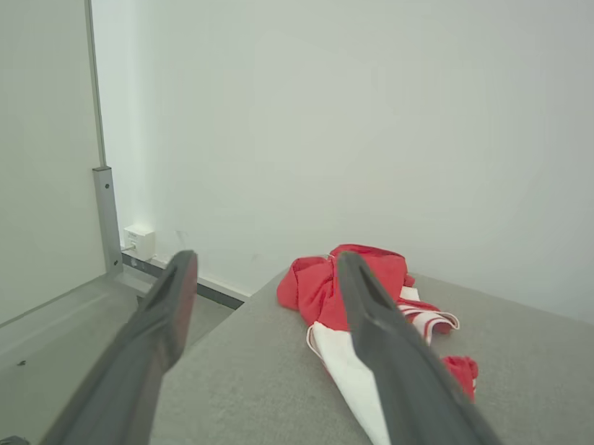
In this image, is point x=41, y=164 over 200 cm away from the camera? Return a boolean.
false
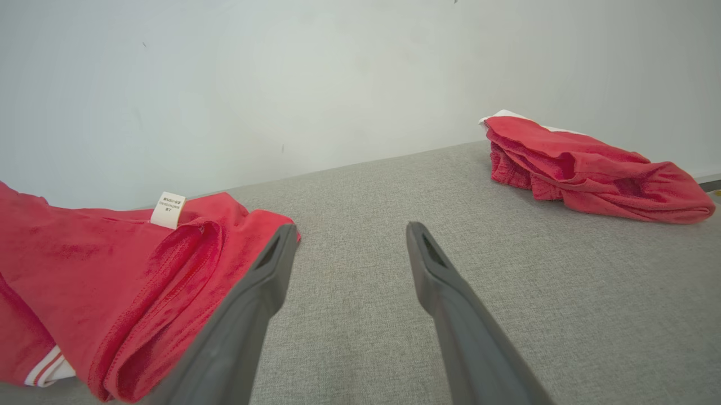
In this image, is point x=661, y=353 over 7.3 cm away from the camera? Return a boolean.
true
